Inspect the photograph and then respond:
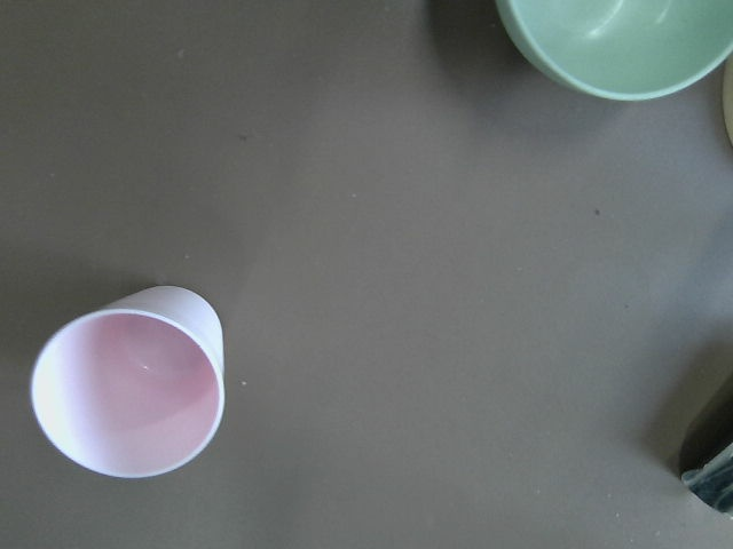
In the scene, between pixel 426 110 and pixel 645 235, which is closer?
pixel 426 110

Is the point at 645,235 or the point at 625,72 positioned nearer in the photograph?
the point at 625,72

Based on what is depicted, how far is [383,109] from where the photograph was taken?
291 mm

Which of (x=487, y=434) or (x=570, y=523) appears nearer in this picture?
(x=487, y=434)

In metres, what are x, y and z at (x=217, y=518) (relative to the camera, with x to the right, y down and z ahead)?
(-0.095, 0.155, 0.333)

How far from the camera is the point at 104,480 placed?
0.318 metres

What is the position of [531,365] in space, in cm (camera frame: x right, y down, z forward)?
(10.5, 5.9, 33.8)

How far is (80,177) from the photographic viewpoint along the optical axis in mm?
278

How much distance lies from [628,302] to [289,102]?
0.792 feet

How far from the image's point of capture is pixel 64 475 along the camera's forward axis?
0.314 metres

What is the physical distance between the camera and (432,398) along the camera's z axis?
0.334 meters

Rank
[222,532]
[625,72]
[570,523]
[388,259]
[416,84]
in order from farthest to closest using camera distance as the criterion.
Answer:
1. [570,523]
2. [222,532]
3. [388,259]
4. [416,84]
5. [625,72]

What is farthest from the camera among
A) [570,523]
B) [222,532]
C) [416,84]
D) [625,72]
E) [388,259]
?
[570,523]

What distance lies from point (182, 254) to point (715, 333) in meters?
0.343

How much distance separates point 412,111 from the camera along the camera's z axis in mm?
293

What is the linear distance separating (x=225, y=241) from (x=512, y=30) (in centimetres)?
18.3

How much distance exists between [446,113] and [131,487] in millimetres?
290

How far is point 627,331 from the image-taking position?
342mm

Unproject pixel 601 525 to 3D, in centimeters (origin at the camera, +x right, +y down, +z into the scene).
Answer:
(16.6, 18.0, 37.5)

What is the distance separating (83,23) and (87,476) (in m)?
0.253

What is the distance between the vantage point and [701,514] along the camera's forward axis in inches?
15.13

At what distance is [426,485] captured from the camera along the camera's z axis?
0.348 metres

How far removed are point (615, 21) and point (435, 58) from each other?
0.099 metres
